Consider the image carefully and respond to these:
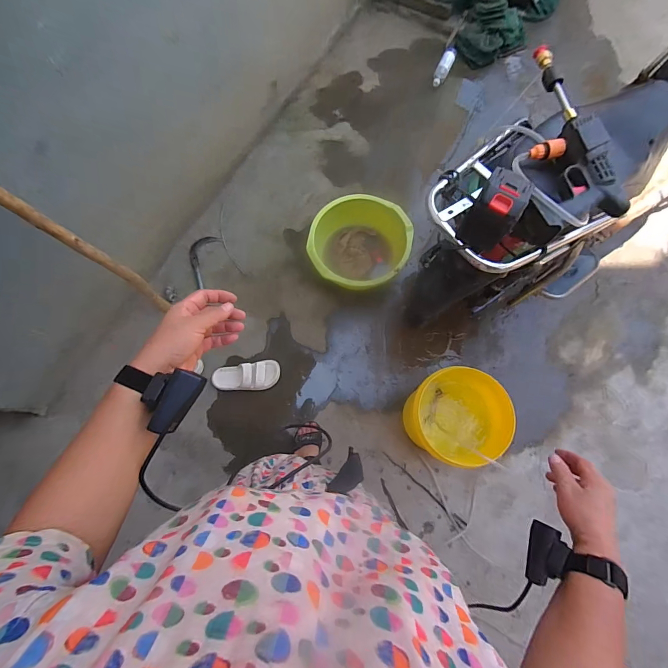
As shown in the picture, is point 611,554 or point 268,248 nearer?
point 611,554

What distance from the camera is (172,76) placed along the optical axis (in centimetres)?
108.9

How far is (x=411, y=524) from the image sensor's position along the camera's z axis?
1.240m

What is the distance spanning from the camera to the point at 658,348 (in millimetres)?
1487

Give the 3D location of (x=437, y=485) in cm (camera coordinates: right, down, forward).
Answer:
(38.9, 57.0, 130.6)

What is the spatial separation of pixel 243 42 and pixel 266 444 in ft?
5.034

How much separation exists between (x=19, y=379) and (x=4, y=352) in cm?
15.7

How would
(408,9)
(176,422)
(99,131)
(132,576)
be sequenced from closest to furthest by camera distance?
(132,576) < (176,422) < (99,131) < (408,9)

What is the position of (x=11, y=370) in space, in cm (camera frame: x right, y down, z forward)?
(-121.8, 13.7, 131.0)

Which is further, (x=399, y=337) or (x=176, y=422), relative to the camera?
(x=399, y=337)

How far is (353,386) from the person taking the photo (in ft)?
4.677

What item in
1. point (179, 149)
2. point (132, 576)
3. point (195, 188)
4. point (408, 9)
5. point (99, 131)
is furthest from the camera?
point (408, 9)

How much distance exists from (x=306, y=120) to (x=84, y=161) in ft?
3.503

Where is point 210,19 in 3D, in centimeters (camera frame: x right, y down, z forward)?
(-39.1, -99.6, 109.9)

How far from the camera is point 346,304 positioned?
1.480 m

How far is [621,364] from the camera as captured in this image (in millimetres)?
1424

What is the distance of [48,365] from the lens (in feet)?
4.715

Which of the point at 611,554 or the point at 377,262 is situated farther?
the point at 377,262

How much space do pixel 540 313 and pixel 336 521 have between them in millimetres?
1437

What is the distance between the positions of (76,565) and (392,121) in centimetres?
193.9

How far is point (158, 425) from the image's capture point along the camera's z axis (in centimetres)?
36.6

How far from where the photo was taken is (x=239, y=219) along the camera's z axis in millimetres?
1566

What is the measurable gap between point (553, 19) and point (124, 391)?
2812 millimetres
